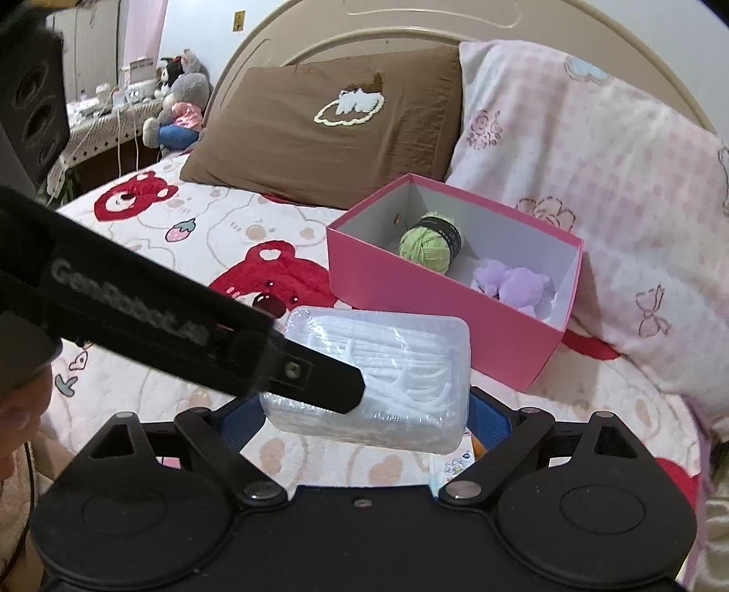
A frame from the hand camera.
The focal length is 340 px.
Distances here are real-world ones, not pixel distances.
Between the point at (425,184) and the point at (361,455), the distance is 39 cm.
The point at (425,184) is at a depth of 48 cm.
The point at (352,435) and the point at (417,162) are 50 cm apart.
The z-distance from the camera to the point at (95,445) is 6 cm.
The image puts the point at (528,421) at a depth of 8 cm.
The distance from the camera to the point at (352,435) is 12 cm.
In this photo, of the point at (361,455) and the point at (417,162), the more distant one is the point at (417,162).
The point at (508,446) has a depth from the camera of 7 cm.
